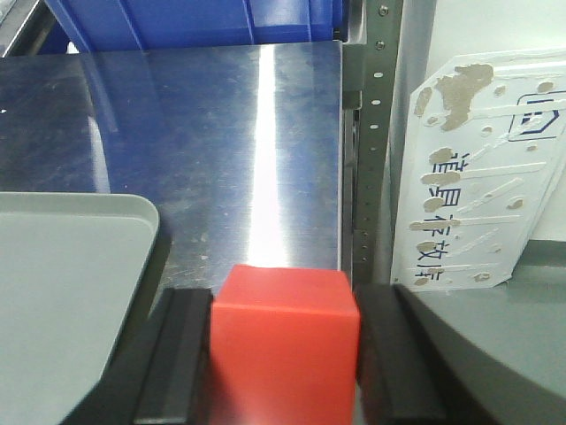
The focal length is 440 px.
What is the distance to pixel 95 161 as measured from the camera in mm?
396

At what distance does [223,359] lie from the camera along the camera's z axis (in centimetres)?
9.8

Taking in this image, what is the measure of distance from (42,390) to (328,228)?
209mm

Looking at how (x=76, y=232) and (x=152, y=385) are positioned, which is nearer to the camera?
(x=152, y=385)

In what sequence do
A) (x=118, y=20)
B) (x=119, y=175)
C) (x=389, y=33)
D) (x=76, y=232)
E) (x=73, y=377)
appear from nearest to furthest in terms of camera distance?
1. (x=73, y=377)
2. (x=76, y=232)
3. (x=119, y=175)
4. (x=118, y=20)
5. (x=389, y=33)

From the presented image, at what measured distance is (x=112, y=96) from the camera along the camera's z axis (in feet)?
1.515

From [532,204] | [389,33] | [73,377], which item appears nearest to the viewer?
[73,377]

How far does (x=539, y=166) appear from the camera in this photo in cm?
85.4

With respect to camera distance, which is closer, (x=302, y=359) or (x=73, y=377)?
(x=302, y=359)

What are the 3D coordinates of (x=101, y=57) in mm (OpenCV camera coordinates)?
(-214, -165, 518)

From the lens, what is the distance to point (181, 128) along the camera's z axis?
41.5 cm

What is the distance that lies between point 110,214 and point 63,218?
0.123 ft

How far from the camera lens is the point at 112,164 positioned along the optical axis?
391mm

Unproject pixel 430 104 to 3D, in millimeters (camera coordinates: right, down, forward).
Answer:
(252, -162, 760)

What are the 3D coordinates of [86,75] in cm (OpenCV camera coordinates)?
(-22.2, -13.7, 49.5)

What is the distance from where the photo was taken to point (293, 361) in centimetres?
9.9

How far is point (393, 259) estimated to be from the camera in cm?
106.0

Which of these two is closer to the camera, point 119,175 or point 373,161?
point 119,175

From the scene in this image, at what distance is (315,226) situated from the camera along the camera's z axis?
32.5 cm

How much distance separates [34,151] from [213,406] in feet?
1.294

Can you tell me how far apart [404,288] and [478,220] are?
3.066 ft

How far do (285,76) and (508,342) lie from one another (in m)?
0.912

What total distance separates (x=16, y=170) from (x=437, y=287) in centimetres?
100.6
